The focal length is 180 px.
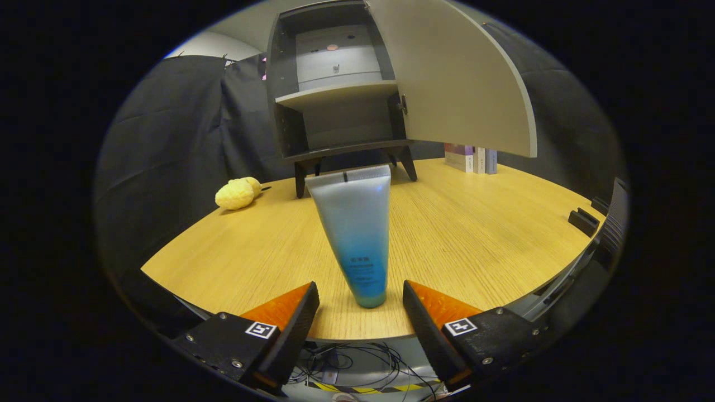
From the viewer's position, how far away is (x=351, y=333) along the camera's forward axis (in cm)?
11.5

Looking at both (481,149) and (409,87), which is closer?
(409,87)

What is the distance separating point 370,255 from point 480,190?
1.225 ft

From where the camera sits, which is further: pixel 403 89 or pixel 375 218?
pixel 403 89

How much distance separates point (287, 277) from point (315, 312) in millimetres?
70

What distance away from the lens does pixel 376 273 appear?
0.12 meters

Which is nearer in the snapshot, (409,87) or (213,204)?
(409,87)

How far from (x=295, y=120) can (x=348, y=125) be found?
0.20m

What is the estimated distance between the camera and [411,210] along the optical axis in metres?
0.32

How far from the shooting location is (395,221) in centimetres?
28.8

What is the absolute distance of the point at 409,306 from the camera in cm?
12.1

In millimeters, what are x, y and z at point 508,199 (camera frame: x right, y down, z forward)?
(304, -22, 294)

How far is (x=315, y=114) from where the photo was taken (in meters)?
0.58

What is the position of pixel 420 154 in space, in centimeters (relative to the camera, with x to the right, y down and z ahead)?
(35.5, -37.8, 104.6)

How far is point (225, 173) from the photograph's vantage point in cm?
80.5

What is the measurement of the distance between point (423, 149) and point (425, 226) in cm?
93.5

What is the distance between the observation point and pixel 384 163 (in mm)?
785
